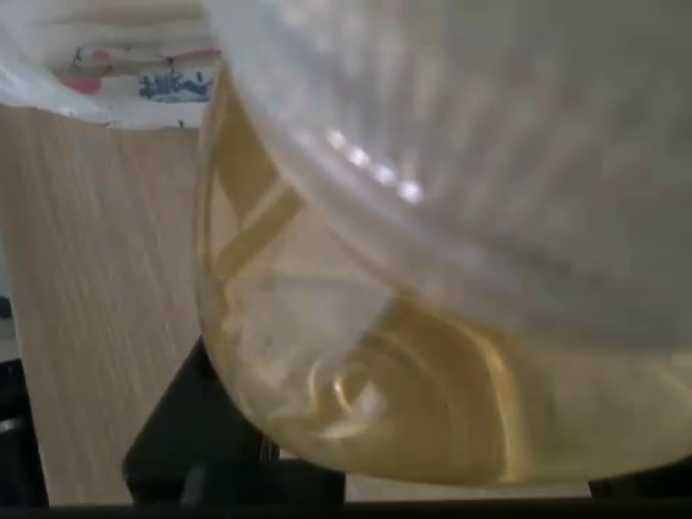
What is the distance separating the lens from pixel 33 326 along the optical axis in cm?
32.3

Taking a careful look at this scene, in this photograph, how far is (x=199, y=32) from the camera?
436mm

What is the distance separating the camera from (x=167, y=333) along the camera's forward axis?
1.093 feet

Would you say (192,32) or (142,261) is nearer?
(142,261)

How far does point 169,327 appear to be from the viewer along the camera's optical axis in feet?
1.098

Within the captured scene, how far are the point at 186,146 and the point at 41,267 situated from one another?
143 millimetres

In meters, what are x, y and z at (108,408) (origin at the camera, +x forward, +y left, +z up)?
(0.307, 0.150, -0.095)

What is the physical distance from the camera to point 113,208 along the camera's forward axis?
1.209 ft

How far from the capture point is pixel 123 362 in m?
0.321

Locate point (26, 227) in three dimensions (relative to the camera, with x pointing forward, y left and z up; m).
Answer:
(0.352, 0.230, 0.024)

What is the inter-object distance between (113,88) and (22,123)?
0.243 ft

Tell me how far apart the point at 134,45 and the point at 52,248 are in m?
0.196

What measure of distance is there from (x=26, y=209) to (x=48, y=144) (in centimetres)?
6.0

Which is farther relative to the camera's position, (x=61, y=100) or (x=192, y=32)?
(x=192, y=32)

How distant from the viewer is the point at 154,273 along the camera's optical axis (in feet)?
1.149

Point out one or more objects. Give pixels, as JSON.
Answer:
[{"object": "bottle", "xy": [488, 289]}]

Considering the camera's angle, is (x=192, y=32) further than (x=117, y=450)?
Yes

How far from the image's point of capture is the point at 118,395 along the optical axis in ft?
1.023
